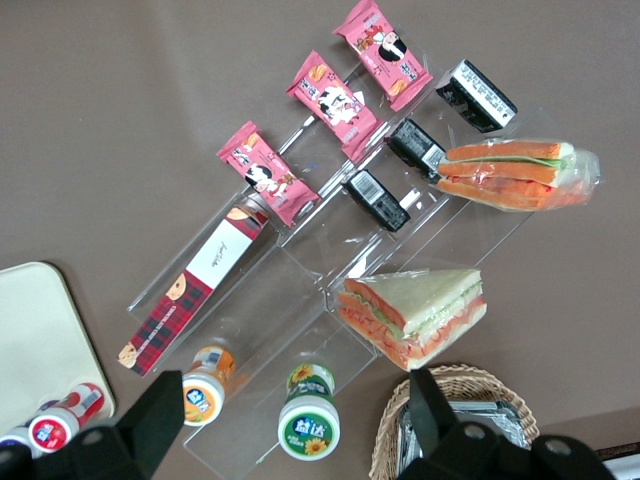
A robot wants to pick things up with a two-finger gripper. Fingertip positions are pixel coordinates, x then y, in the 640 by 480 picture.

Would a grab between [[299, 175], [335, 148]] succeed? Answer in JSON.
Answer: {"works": false, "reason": "misses"}

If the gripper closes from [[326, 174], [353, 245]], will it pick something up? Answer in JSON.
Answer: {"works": false, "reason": "slips"}

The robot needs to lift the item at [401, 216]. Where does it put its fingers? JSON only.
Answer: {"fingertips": [[355, 214], [391, 181]]}

